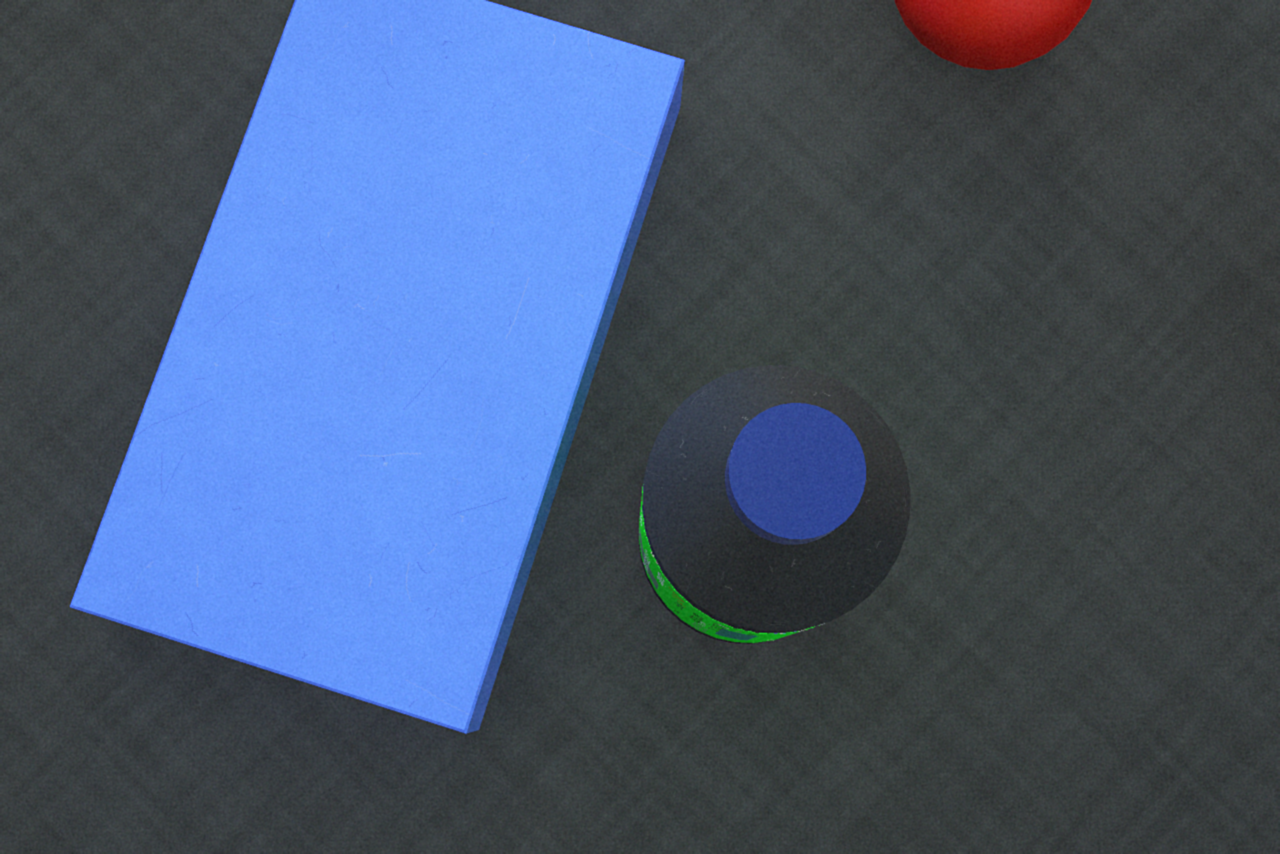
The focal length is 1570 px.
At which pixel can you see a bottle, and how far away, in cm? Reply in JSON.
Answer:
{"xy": [771, 504], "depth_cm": 34.0}

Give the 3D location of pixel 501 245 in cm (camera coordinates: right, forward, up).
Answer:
(-4.1, 46.4, 5.4)

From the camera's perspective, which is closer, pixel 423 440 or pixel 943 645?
pixel 423 440

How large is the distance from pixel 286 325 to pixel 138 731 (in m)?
0.134

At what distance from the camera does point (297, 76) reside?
472 millimetres

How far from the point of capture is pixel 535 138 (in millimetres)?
470

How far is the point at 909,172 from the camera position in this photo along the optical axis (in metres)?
0.512

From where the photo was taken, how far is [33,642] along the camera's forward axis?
0.484 m

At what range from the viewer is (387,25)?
475 mm

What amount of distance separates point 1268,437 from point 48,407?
15.27 inches

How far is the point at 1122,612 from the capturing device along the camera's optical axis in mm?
489

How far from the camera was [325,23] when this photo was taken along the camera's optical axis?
47.5 centimetres

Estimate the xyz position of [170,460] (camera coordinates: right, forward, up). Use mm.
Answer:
(-136, 453, -10)

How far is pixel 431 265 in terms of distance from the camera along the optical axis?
463mm

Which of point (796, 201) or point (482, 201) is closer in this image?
point (482, 201)

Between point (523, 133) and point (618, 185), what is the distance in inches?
1.29

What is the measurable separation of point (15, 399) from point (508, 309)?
16.5cm
